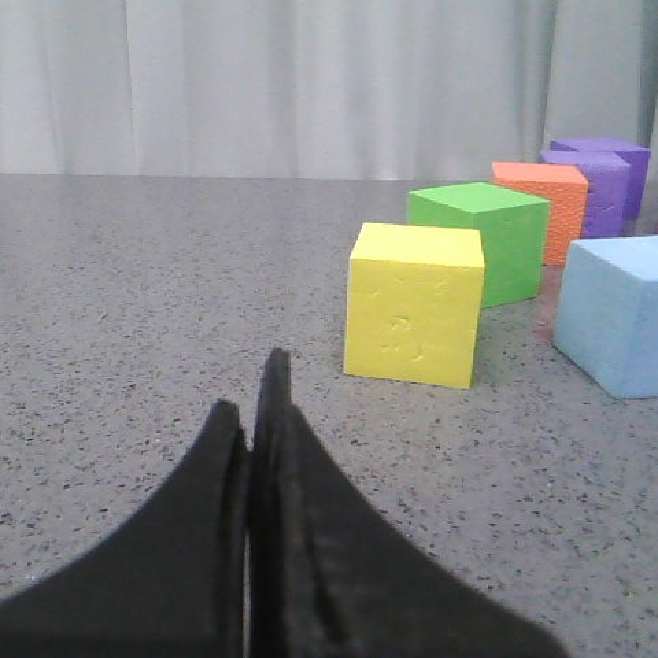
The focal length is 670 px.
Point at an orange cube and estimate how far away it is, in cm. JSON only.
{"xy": [558, 184], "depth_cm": 45.9}
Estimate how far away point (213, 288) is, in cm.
44.4
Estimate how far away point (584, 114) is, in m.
0.70
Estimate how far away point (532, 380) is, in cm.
32.8
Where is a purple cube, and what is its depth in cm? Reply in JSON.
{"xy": [607, 172], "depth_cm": 50.9}
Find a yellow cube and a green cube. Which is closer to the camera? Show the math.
Yellow cube: at (416, 281), depth: about 30.6 cm
Green cube: at (510, 218), depth: about 39.4 cm
Compare the depths: 30.6 < 39.4
Closer to the camera: yellow cube
